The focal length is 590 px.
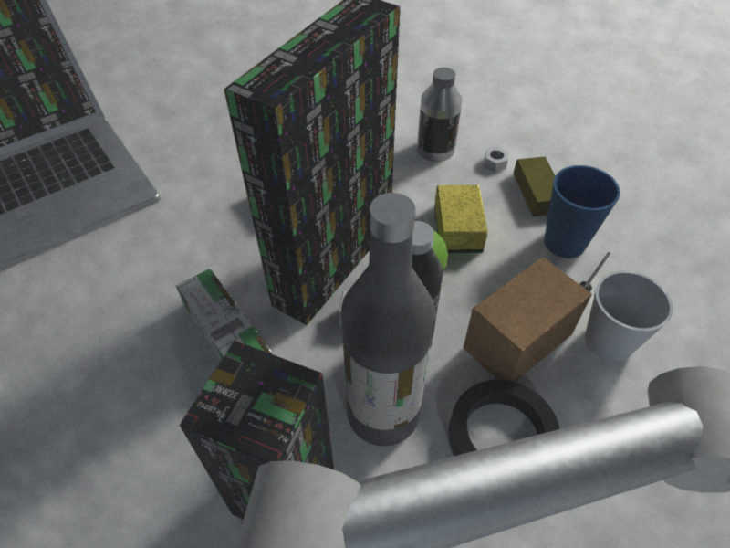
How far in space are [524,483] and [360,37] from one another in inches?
15.43

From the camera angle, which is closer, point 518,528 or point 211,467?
point 211,467

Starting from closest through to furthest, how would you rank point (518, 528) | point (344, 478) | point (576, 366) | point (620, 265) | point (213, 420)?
1. point (344, 478)
2. point (213, 420)
3. point (518, 528)
4. point (576, 366)
5. point (620, 265)

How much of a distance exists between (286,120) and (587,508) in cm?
44.9

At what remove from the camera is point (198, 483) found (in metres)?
0.575

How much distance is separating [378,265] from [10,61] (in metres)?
0.740

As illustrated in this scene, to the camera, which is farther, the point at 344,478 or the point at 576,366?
the point at 576,366

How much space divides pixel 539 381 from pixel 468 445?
0.124 meters

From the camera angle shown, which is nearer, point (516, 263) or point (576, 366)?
point (576, 366)

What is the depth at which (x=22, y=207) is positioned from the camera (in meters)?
0.795

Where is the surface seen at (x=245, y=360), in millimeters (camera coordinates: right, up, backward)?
(-88, -63, -431)

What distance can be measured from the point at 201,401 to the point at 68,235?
18.41 inches

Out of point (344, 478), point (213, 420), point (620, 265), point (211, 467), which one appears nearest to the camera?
point (344, 478)

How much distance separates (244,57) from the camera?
104.3cm

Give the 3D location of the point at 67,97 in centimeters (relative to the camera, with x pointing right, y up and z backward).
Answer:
(-44.9, 26.7, -89.1)

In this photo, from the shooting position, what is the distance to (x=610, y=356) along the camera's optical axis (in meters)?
0.649

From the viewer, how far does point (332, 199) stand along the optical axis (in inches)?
23.84

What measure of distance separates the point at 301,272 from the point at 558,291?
0.889 feet

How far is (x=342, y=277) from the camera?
0.720 m

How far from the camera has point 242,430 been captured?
1.302 ft

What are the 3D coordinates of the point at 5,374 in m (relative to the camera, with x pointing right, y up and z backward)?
(-0.396, -0.111, -0.651)

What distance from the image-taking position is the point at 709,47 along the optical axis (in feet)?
3.474

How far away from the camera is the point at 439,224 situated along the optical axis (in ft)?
2.480
